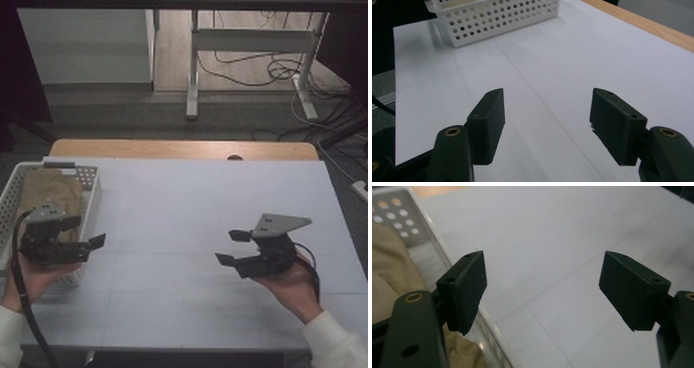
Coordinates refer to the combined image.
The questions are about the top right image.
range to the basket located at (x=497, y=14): 14 inches
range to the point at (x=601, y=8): 19 inches
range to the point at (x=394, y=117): 41 inches
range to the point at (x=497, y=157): 8 inches
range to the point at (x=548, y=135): 8 inches
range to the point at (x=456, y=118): 9 inches
